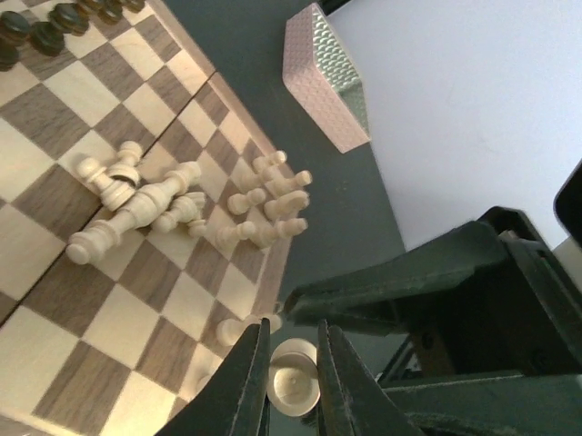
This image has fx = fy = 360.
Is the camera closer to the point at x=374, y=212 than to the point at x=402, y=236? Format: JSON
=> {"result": true}
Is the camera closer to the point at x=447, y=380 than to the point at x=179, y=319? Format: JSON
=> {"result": true}
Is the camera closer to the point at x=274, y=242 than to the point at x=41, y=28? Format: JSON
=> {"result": false}
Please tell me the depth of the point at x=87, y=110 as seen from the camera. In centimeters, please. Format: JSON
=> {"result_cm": 19.1}
